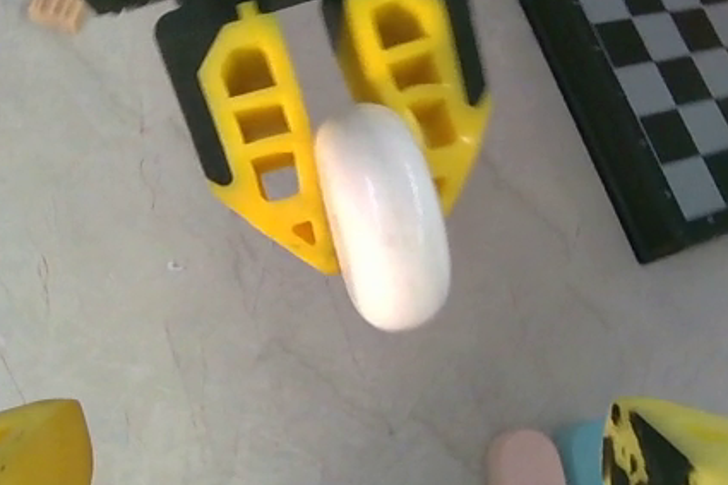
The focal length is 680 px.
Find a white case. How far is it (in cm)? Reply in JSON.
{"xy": [384, 218], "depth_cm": 13.3}
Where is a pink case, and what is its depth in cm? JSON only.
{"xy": [535, 482], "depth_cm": 38.3}
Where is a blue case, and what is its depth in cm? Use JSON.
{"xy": [581, 463], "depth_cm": 39.6}
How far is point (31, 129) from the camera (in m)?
0.398
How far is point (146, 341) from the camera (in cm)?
37.4
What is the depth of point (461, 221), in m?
0.460
